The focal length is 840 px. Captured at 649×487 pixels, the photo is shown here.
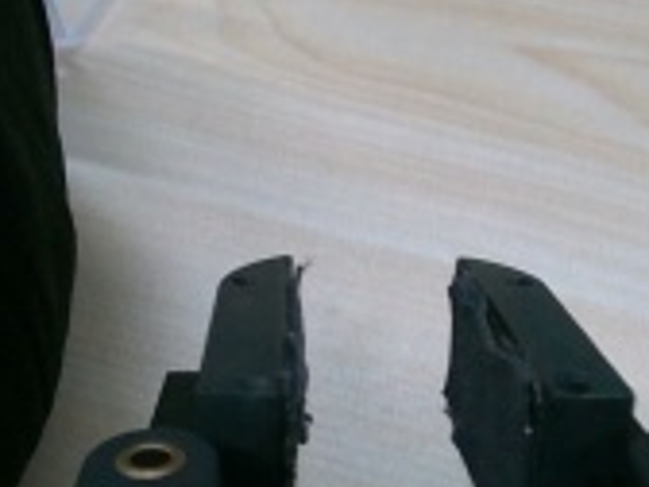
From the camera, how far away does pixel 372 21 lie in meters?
0.23

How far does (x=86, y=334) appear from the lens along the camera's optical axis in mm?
177

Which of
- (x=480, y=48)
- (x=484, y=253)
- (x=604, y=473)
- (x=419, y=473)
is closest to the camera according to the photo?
(x=604, y=473)

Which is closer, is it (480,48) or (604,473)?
(604,473)

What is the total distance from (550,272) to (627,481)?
0.12m

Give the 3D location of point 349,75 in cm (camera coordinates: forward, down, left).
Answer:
(21.8, -4.3, -0.6)

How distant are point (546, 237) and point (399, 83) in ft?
0.18

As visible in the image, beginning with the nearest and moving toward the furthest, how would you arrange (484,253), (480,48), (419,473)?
(419,473) < (484,253) < (480,48)

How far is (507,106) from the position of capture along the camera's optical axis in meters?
0.21

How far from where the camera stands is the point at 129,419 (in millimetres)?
166

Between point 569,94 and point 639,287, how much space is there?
0.06 metres

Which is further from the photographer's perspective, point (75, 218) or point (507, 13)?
point (507, 13)

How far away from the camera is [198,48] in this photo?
0.737 ft

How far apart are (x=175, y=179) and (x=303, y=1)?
0.222 feet

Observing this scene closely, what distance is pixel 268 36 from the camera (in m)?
0.23

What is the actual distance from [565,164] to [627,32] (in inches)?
1.93

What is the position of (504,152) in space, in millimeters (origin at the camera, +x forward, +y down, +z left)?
(203, -22, -43)

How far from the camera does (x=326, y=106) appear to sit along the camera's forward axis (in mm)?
212

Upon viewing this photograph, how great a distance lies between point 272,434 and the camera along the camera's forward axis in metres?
0.07

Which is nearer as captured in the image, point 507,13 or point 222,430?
point 222,430

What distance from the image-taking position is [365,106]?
21.2 cm

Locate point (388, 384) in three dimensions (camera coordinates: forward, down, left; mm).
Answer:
(170, 29, -13)

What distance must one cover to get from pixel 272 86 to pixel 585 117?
0.256 ft
